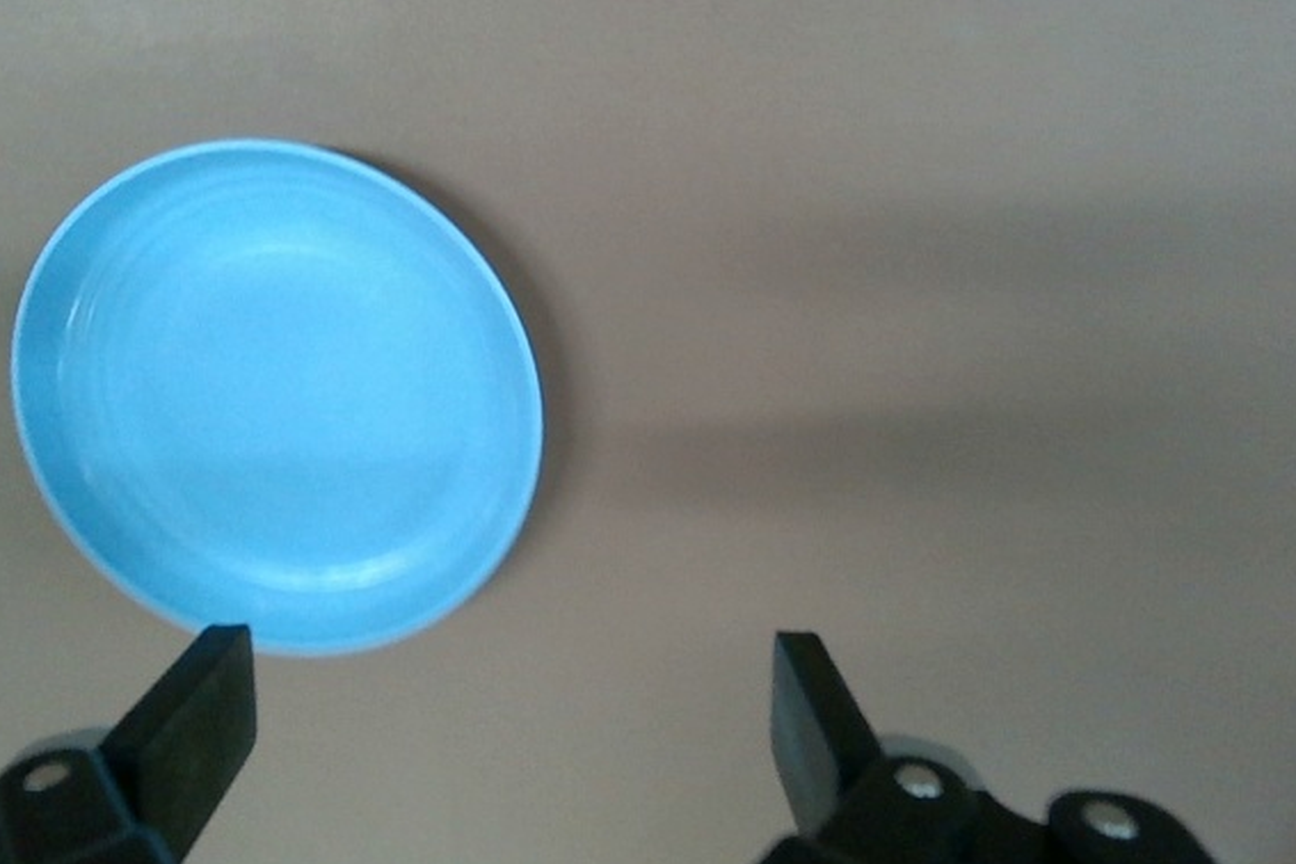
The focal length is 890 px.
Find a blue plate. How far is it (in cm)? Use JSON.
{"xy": [277, 378], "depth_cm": 34.4}
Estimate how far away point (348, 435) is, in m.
0.347
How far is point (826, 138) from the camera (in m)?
0.314
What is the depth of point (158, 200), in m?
0.319
